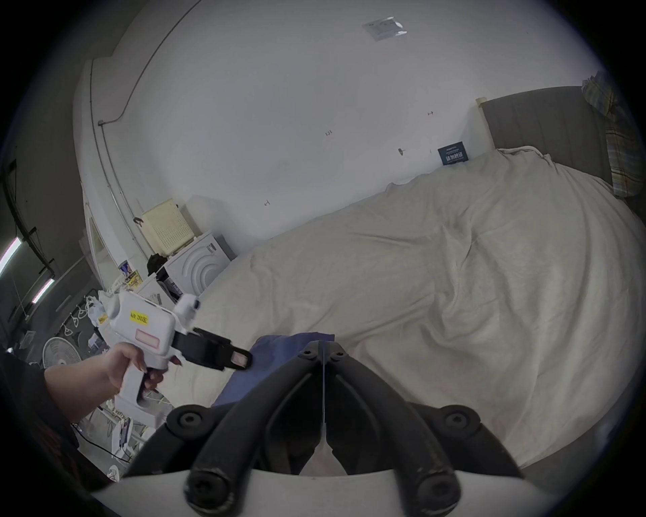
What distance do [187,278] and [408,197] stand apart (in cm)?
148.3

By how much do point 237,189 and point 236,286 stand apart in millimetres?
877

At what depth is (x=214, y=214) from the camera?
154.4cm

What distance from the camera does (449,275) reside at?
29.1cm

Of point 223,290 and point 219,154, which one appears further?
point 219,154

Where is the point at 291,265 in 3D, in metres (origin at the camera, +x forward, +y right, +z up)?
(0.720, -0.119, -0.027)

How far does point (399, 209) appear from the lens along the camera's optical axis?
0.65 metres

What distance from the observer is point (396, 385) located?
8.09 inches

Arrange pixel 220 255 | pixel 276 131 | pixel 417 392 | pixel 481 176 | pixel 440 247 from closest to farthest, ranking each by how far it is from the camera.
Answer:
pixel 417 392 < pixel 440 247 < pixel 481 176 < pixel 276 131 < pixel 220 255

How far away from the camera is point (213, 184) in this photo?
1.38 meters

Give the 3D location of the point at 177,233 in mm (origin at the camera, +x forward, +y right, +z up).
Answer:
(1395, -1313, 228)

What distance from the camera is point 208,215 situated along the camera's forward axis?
5.157ft

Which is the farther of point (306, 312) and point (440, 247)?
point (306, 312)

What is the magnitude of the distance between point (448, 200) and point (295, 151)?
97.4cm

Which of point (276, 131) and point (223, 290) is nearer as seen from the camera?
point (223, 290)

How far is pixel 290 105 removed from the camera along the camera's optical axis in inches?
36.83

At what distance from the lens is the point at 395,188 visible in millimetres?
929

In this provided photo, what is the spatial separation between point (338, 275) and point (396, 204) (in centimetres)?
42.0

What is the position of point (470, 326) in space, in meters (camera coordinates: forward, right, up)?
(0.209, 0.211, -0.098)

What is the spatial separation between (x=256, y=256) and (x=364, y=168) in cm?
85.7

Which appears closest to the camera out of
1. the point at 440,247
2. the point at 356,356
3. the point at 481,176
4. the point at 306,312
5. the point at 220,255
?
the point at 356,356

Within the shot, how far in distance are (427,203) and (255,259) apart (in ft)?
3.08

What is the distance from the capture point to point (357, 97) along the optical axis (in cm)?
83.4
